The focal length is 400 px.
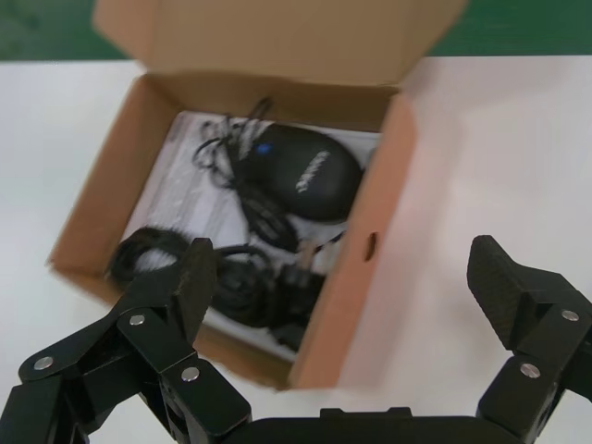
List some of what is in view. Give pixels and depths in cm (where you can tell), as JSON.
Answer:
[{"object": "mouse", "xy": [300, 170], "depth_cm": 26.4}, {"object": "cable", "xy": [240, 278]}]

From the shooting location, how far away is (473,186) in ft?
0.800

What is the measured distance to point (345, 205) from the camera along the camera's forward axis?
25.9 centimetres

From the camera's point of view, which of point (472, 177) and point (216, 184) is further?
point (216, 184)

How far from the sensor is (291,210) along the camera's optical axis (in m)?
0.271

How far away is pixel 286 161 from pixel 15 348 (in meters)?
0.339

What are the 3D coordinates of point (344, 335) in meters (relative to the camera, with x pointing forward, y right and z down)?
(0.239, 0.029, 0.068)

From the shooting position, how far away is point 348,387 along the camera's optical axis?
0.245 m

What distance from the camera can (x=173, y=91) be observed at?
0.366 meters

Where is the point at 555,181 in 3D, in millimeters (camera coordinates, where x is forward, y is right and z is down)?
(222, 149, -23)

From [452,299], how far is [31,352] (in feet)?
1.259

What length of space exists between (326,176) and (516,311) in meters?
0.163

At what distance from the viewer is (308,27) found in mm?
271

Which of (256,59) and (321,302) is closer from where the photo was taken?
(321,302)

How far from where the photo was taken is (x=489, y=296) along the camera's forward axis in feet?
0.414

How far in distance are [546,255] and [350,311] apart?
0.114 meters

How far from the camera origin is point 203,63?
1.041 feet
